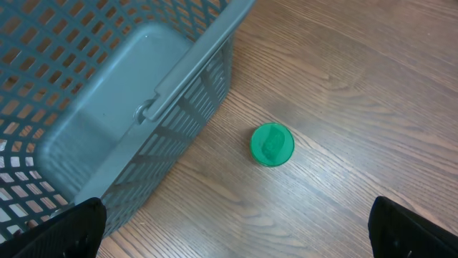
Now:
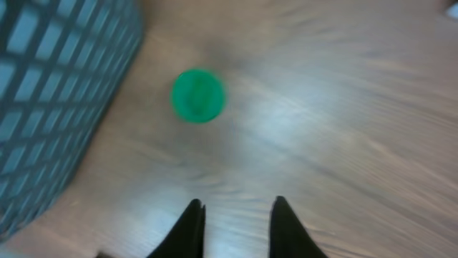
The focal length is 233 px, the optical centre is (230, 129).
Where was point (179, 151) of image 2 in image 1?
[241, 189]
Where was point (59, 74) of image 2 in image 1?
[191, 115]
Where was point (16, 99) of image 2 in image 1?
[172, 128]
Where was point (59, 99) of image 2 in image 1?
[181, 133]
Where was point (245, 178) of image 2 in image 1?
[296, 222]
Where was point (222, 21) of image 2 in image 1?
[290, 88]
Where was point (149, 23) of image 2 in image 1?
[233, 84]
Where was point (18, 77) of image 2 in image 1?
[180, 114]
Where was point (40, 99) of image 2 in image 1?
[177, 131]
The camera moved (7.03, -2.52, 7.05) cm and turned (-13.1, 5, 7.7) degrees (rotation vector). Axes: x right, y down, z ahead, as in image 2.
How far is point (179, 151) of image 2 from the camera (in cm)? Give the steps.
Match in image 1: (241, 189)
Lens distortion: small
Corrected for the turn = (241, 189) rotated by (13.1, -5, -7.7) degrees = (225, 134)
Disparity in x = 225 - 179 = 46 px
Pixels from centre = 225 - 230 = -5 px
Depth = (focal length · move right - pixels from centre · move ahead) / disparity = (233 · 7.03 - (-5) · 7.05) / 46 = (1637.99 - (-35.25)) / 46 = 1673.24 / 46 = 36.4 cm
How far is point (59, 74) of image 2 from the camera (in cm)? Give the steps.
Match in image 1: (191, 115)
Lens distortion: small
Corrected for the turn = (191, 115) rotated by (13.1, -5, -7.7) degrees = (162, 66)
Disparity in x = 162 - 59 = 103 px
Pixels from centre = 162 - 230 = -68 px
Depth = (focal length · move right - pixels from centre · move ahead) / disparity = (233 · 7.03 - (-68) · 7.05) / 103 = (1637.99 - (-479.4)) / 103 = 2117.39 / 103 = 20.6 cm
